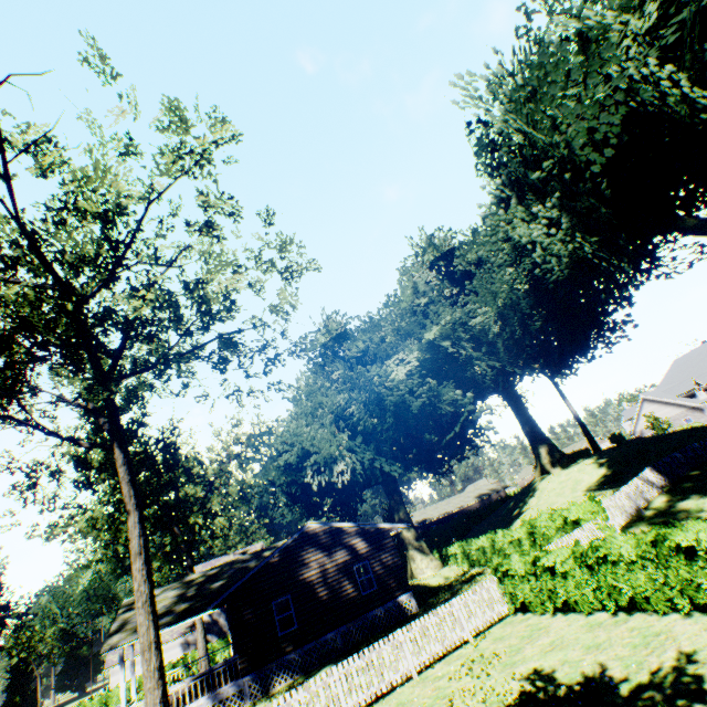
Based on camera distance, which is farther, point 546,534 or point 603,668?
point 546,534

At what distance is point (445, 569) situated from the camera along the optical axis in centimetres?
2966

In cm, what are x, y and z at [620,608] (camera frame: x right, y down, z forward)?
(797, 761, 1056)

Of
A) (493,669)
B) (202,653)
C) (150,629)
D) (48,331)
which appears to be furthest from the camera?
(202,653)

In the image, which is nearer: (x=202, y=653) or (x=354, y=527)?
(x=354, y=527)

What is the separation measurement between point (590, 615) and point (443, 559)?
23476 mm

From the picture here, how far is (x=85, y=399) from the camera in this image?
16453 mm

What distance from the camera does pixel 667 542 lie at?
28.2 ft

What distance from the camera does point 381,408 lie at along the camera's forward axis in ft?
102

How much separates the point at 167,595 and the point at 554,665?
2076 cm

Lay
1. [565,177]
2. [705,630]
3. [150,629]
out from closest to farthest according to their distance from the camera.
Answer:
[705,630] < [150,629] < [565,177]

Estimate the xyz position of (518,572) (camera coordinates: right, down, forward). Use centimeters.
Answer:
(608, 807, 1302)

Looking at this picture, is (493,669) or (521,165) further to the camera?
(521,165)

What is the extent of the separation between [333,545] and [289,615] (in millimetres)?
10652

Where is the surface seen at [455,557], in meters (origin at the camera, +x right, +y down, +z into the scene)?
(9.10, 18.14, 31.47)

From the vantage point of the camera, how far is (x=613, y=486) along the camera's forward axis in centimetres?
2508

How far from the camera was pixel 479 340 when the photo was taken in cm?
3847

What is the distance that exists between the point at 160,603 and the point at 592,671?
69.5ft

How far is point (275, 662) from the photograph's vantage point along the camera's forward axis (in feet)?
59.0

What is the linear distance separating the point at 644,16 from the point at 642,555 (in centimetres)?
1485

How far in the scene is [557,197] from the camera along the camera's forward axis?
671 inches

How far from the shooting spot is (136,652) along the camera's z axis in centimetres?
4422

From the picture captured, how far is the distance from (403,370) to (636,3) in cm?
2172
